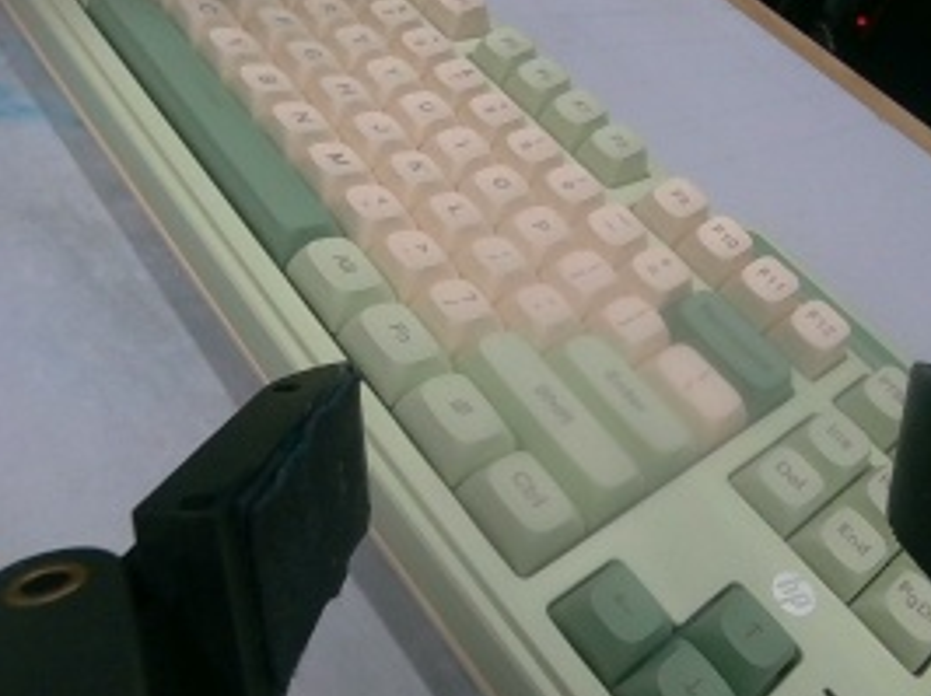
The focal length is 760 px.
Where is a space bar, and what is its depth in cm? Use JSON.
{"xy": [274, 201], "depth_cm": 18.4}
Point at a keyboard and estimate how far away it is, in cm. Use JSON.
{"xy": [635, 400], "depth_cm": 17.8}
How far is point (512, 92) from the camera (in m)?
0.251
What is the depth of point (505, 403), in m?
0.169
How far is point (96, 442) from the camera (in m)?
0.160
